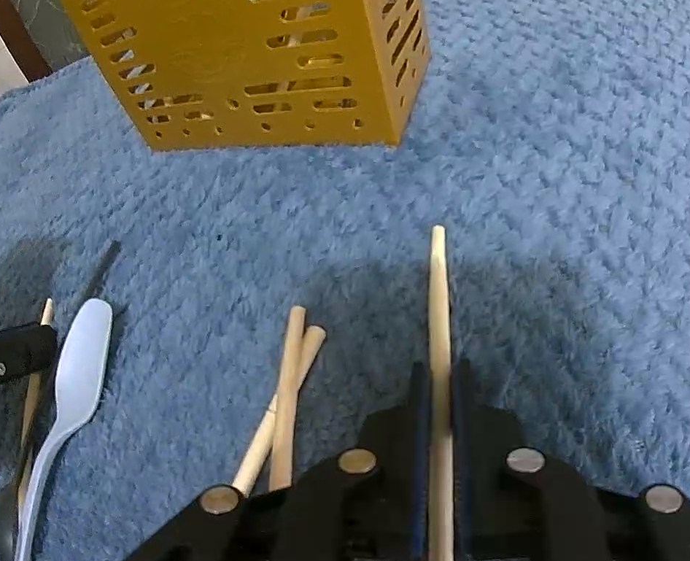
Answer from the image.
Prompt: I'd like to know the distance between the spot at (297, 322) and the spot at (689, 144).
Options: 169mm | 353mm
Response: 169mm

Prompt: Quick one: depth of the spot at (650, 233)?
Options: 225mm | 124mm
Response: 124mm

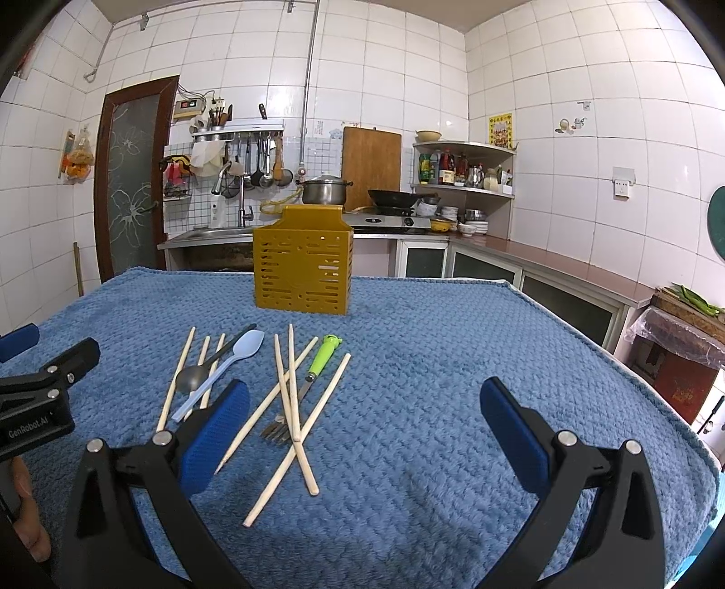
Prompt: I'd like to know the distance between the spot at (349, 122) and the spot at (538, 368).
Options: 862mm | 1875mm | 4075mm | 397mm
Response: 1875mm

Prompt: Quick one: depth of the spot at (143, 343)?
Options: 289mm | 443mm
Response: 289mm

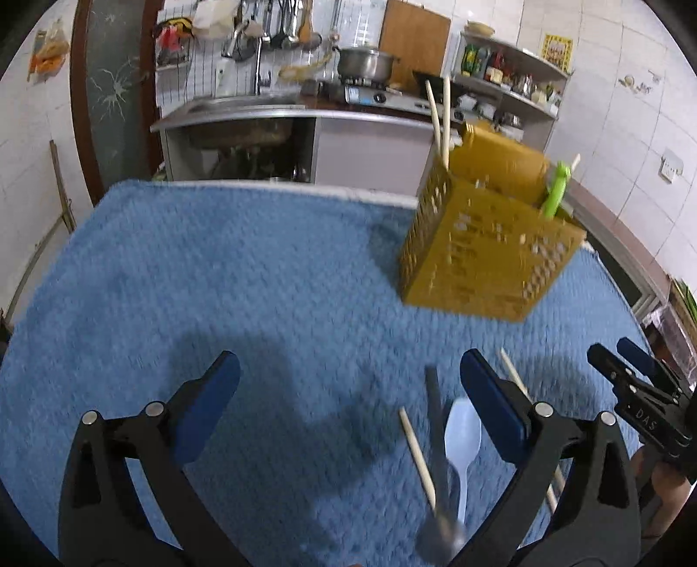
Prompt: I'd like to know the distance between the spot at (415, 335) and the spot at (316, 468).
Options: 87mm | 219mm | 138mm
Response: 138mm

Prompt: Quick one: depth of the spot at (225, 479)?
Options: 200mm | 74mm | 45mm | 122mm
Response: 122mm

